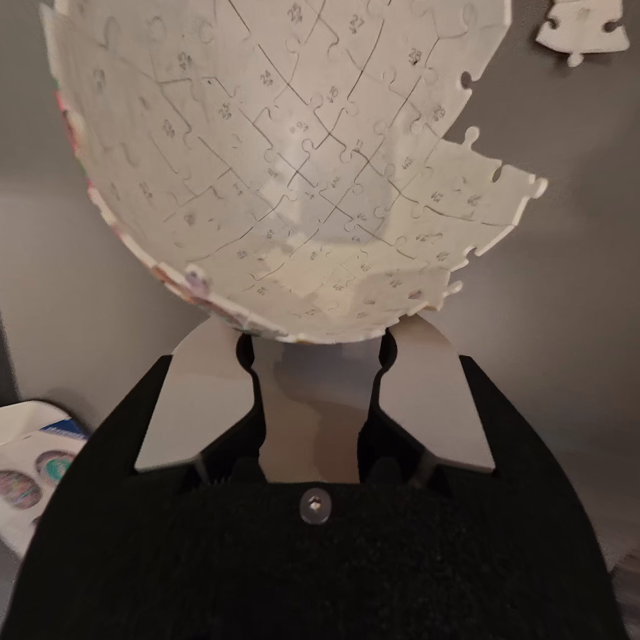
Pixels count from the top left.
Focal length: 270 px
1. I'd like the distance from the camera to the half-built puzzle ball at (x=277, y=166). [mm] Format: JSON
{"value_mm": 132}
2. Estimate, in the real 3D scene, the distance from the spot at (x=73, y=569) to the half-built puzzle ball at (x=277, y=166). [mm] Format: JSON
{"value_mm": 147}
3. For the spot at (x=96, y=424) and the spot at (x=19, y=279), whose distance to the camera is larger? Format: JSON
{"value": "spot at (x=96, y=424)"}
4. What's the distance to the spot at (x=489, y=363) from the camera position (mm)? Format: JSON
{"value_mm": 197}
5. What depth would a depth sensor at the camera report for the spot at (x=73, y=569) (mm)? Format: JSON
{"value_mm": 45}
